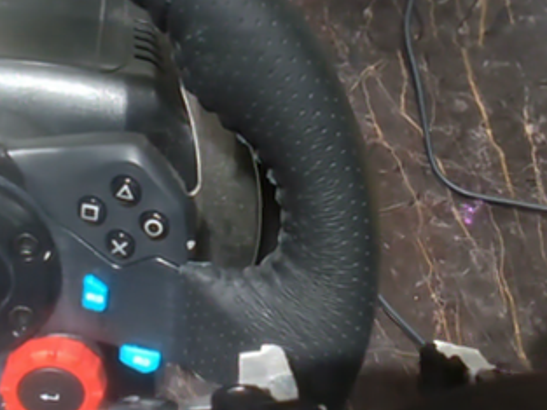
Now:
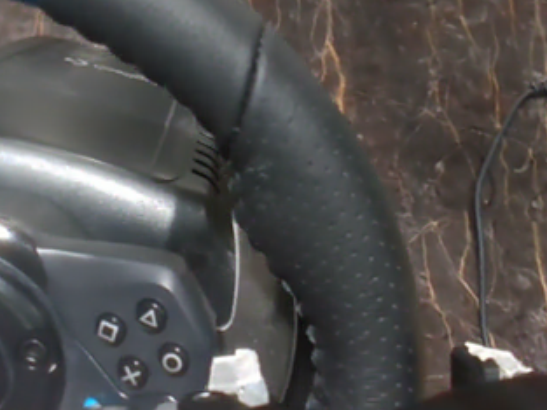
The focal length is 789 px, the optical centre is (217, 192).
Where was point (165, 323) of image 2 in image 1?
[140, 194]
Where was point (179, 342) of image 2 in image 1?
[156, 209]
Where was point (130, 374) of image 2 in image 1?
[118, 246]
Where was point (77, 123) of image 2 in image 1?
[15, 31]
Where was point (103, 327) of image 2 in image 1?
[85, 209]
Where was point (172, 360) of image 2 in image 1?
[153, 225]
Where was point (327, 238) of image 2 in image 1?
[269, 84]
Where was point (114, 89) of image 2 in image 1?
out of view
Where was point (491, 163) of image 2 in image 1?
out of view
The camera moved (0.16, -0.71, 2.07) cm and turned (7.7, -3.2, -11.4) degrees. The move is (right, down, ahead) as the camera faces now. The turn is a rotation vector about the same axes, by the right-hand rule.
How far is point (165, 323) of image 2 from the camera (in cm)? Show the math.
Match in image 1: (140, 194)
Lens distortion: small
Corrected for the turn = (140, 194) rotated by (-7.7, 3.2, 11.4) degrees = (174, 289)
Shift in y = 289 − 323 = -34 px
Pixels from centre = 289 − 192 = 97 px
Depth = (focal length × move down − pixels from centre × move ahead) ÷ shift = (789 × (-0.71) − 97 × 2.07) ÷ (-34) = (-560.19 − 200.79) ÷ (-34) = -760.98 ÷ (-34) = 22.4 cm
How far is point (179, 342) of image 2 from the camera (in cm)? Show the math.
Match in image 1: (156, 209)
Lens distortion: small
Corrected for the turn = (156, 209) rotated by (-7.7, 3.2, 11.4) degrees = (187, 307)
Shift in y = 307 − 342 = -35 px
Pixels from centre = 307 − 192 = 115 px
Depth = (focal length × move down − pixels from centre × move ahead) ÷ shift = (789 × (-0.71) − 115 × 2.07) ÷ (-35) = (-560.19 − 238.05) ÷ (-35) = -798.24 ÷ (-35) = 22.8 cm
